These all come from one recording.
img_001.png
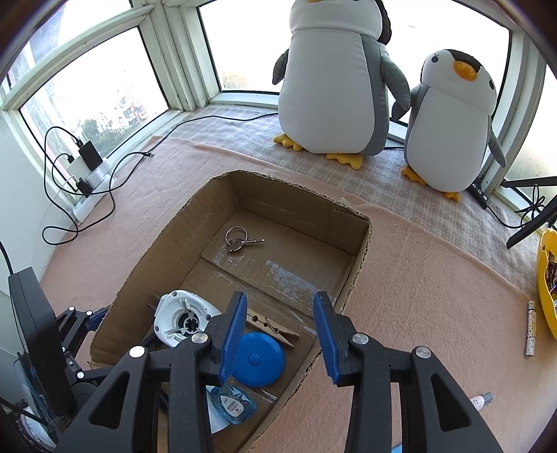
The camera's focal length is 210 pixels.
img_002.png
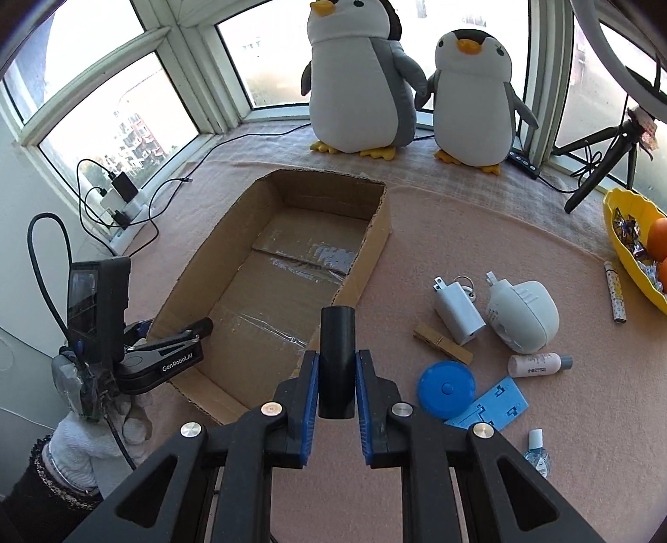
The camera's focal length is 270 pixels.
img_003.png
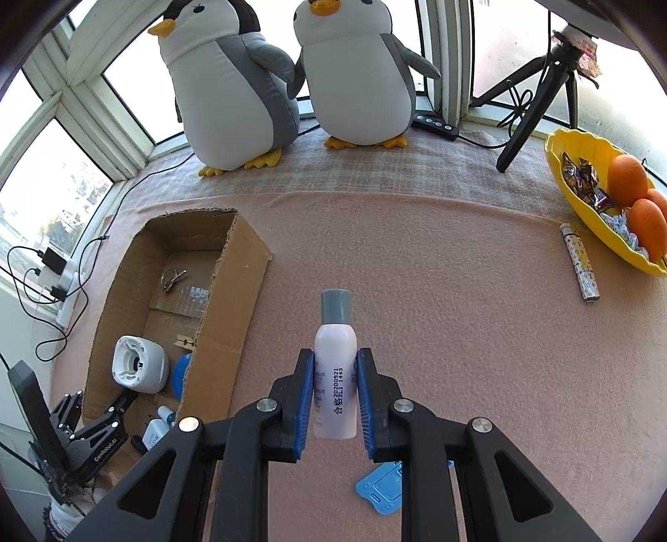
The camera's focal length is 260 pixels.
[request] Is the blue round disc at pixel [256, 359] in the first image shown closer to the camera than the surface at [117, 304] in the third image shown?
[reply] yes
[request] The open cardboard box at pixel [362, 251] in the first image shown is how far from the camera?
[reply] around 16.1cm
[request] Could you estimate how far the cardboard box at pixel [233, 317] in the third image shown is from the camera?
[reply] around 19.0cm
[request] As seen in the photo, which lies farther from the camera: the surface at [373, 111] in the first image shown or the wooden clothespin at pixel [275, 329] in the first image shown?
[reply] the surface at [373, 111] in the first image shown
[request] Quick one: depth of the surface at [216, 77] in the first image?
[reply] around 43.9cm
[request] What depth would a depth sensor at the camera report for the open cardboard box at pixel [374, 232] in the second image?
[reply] around 23.4cm
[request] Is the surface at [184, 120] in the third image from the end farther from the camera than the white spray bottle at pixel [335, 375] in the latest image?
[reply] yes
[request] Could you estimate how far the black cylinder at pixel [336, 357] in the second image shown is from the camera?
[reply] around 10.9cm
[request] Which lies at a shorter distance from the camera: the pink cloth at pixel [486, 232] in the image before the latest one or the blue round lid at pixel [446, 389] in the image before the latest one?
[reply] the blue round lid
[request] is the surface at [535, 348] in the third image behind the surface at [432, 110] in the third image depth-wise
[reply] no
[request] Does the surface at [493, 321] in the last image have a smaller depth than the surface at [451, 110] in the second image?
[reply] yes
